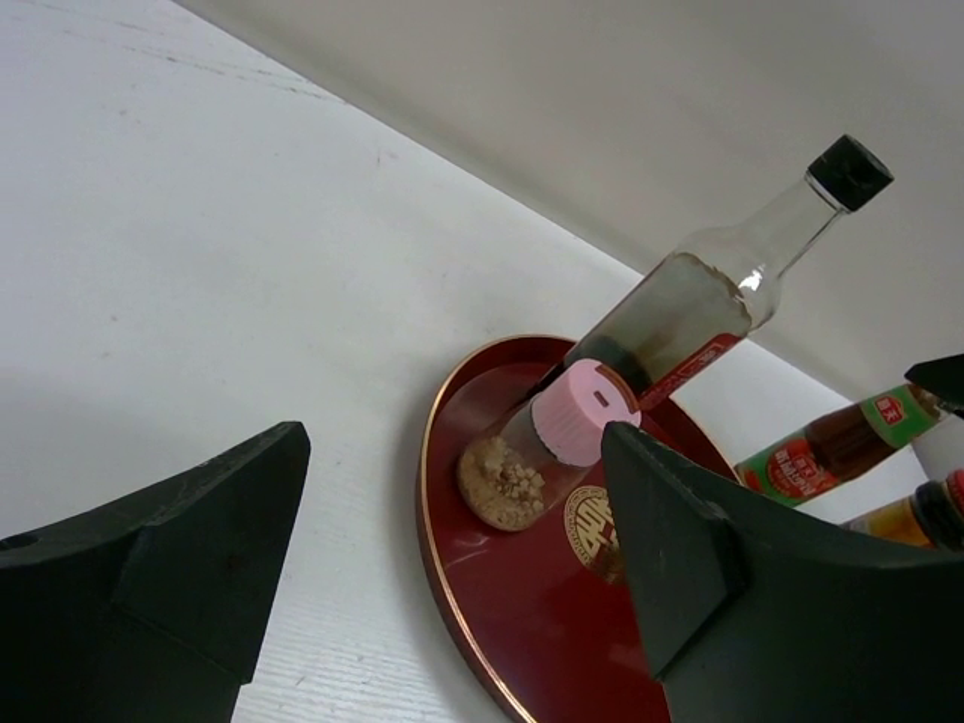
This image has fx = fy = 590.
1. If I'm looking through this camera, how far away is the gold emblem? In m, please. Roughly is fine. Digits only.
0.39
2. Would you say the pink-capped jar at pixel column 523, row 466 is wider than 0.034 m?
yes
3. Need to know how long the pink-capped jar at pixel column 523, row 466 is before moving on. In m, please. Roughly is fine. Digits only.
0.11
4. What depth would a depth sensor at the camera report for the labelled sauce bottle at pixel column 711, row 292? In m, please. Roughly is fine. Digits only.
0.31
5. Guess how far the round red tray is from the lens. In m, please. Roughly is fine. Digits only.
0.33
